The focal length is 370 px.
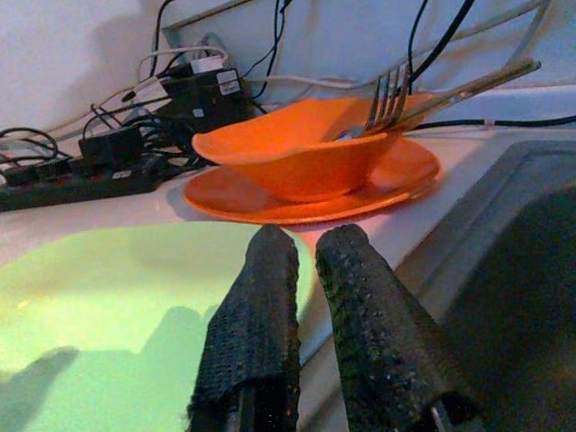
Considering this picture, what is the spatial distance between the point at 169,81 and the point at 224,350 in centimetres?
57.9

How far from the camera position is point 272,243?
0.301ft

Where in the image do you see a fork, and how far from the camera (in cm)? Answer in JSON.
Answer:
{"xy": [398, 99], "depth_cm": 23.0}

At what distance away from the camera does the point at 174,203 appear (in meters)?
0.369

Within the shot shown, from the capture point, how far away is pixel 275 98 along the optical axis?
1.866ft

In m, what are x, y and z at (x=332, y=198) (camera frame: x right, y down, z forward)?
(0.034, -0.014, 0.281)

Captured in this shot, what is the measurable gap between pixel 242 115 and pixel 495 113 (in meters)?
0.367

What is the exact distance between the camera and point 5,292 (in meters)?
0.224

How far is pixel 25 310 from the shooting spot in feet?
0.720

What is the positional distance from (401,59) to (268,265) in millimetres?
396

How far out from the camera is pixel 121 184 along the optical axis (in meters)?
0.421

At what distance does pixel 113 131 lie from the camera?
1.355 ft

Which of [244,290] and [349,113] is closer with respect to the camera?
[244,290]

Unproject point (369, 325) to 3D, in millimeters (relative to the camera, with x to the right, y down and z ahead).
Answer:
(14, 19, 64)

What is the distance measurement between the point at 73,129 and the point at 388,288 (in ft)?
2.306

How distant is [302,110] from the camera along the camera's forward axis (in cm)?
37.5

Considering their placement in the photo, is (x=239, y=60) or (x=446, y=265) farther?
(x=239, y=60)

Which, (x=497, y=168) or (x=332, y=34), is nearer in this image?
(x=497, y=168)
